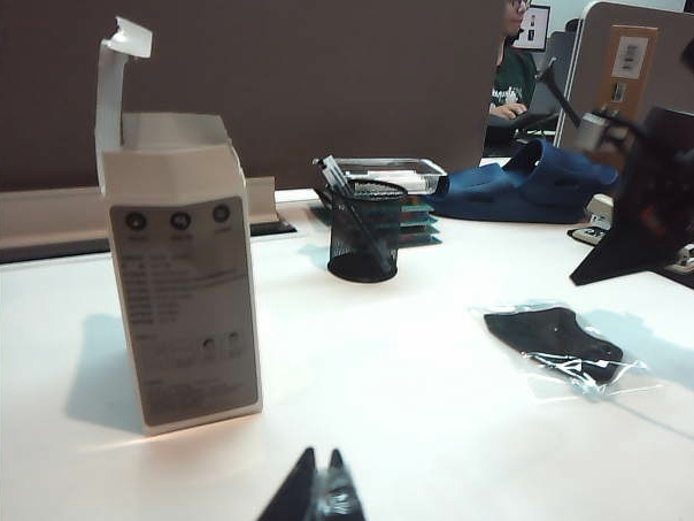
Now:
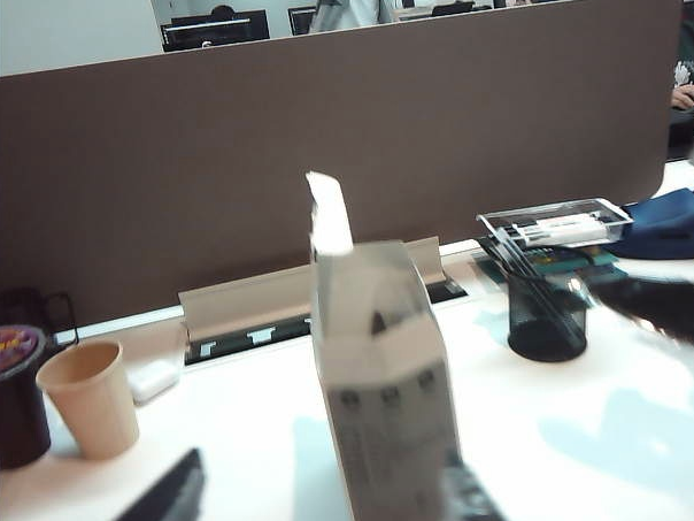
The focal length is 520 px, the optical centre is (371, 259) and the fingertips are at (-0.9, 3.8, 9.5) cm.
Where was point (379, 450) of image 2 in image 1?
[166, 285]
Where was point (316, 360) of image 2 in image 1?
[101, 174]
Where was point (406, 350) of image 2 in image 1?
[200, 174]
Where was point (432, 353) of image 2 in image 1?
[229, 188]
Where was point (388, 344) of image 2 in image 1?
[180, 161]
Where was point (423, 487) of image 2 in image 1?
[213, 330]
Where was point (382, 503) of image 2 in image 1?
[166, 346]
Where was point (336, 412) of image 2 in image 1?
[119, 236]
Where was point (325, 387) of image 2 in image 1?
[109, 205]
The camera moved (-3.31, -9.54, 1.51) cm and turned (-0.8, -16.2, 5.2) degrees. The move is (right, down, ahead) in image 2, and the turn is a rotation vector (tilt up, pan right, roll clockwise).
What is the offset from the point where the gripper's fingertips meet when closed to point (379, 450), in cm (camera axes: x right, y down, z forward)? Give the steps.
Same point in image 1: (166, 285)
Lens distortion: small
Without the rotation = (166, 285) rotated by (0.8, 16.2, -5.2) degrees = (325, 287)
Shift in y = 287 - 450 = -163 px
Pixels from centre = 287 - 259 = 28 px
Depth = (focal length × move down - pixels from centre × move ahead) / shift = (520 × (-9.54) - 28 × 1.51) / (-163) = (-4960.8 - 42.28) / (-163) = -5003.08 / (-163) = 30.7 cm
Right of the camera = (x - centre x) × depth / focal length = (379 - 371) × 30.7 / 520 = 0.5 cm
Down from the camera = (y - centre y) × depth / focal length = (450 - 259) × 30.7 / 520 = 11.3 cm
From the fingertips = (right, down, depth) - fingertips = (0.5, 11.3, 30.7) - (-0.9, 3.8, 9.5) = (1.4, 7.5, 21.2) cm
Is that point where the fingertips would close? no
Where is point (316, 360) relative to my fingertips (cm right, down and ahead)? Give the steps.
Same point in image 1: (101, 174)
Lens distortion: small
Without the rotation = (101, 174) rotated by (0.8, 16.2, -5.2) degrees = (261, 191)
Shift in y = 191 - 360 = -169 px
Pixels from centre = 191 - 259 = -68 px
Depth = (focal length × move down - pixels from centre × move ahead) / shift = (520 × (-9.54) - (-68) × 1.51) / (-169) = (-4960.8 - (-102.68)) / (-169) = -4858.12 / (-169) = 28.7 cm
Right of the camera = (x - centre x) × depth / focal length = (316 - 371) × 28.7 / 520 = -3.0 cm
Down from the camera = (y - centre y) × depth / focal length = (360 - 259) × 28.7 / 520 = 5.6 cm
From the fingertips = (right, down, depth) - fingertips = (-3.0, 5.6, 28.7) - (-0.9, 3.8, 9.5) = (-2.1, 1.8, 19.2) cm
Is that point where the fingertips would close? no
